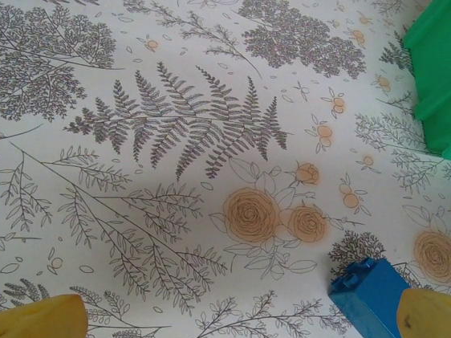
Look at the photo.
[request] Compared with the right side of the image, does the left side show more or less of the small blue plastic lego brick at (367, 293)?
[reply] less
[request] If you push the small blue plastic lego brick at (367, 293) sideways from its left side, as seen from the camera, does it move away from the gripper or toward the gripper?
[reply] away from the gripper
